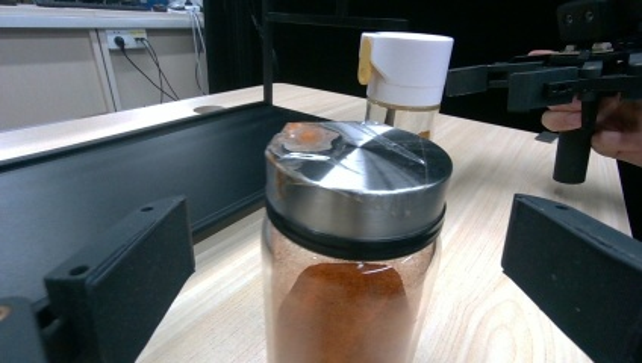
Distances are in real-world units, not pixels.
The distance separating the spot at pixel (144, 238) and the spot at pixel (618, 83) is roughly 29 centimeters.
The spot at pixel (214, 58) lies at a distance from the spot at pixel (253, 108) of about 105 centimeters.
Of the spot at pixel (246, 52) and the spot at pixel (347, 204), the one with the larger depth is the spot at pixel (246, 52).
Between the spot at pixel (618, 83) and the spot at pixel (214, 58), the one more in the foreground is the spot at pixel (618, 83).
